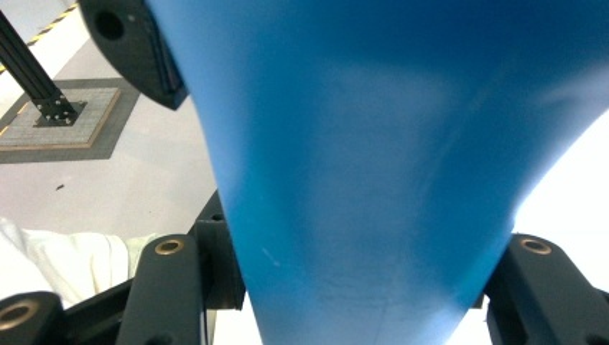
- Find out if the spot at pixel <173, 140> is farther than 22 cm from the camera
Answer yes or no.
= yes
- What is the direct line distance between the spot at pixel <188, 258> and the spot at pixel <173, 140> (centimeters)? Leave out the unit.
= 42.2
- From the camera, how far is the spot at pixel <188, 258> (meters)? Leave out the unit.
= 0.068
